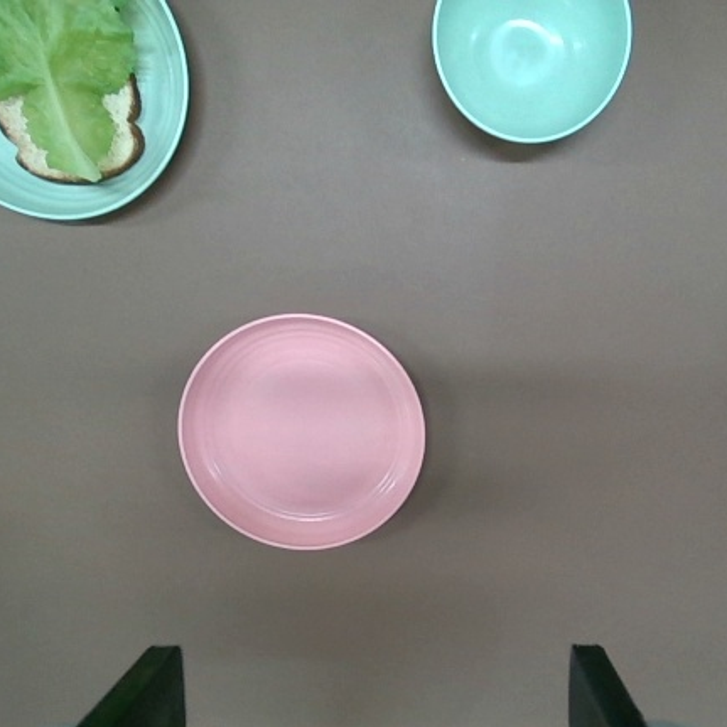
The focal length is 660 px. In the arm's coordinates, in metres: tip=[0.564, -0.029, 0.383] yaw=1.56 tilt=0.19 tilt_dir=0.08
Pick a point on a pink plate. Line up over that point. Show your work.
Pink plate: at (301, 414)
Spot straight below the gripper: (397, 366)
Offset right in the picture ≈ -0.083 m
Offset up in the picture ≈ -0.043 m
Picture right, in the arm's axes = (cos(yaw), sin(yaw)) = (cos(1.56), sin(1.56)) = (0.011, 1.000)
Picture up, in the arm's axes = (-sin(yaw), cos(yaw)) = (-1.000, 0.011)
Move = offset right × picture right + offset up × picture up = -0.083 × (0.011, 1.000) + (-0.043) × (-1.000, 0.011) = (0.042, -0.083) m
Goal = tip + move = (0.564, -0.029) + (0.042, -0.083) = (0.606, -0.112) m
Length of the move = √(0.042² + (-0.083)²) = 0.093 m
Lined up already (within 0.02 m)? 0.093 ≥ 0.02, so no
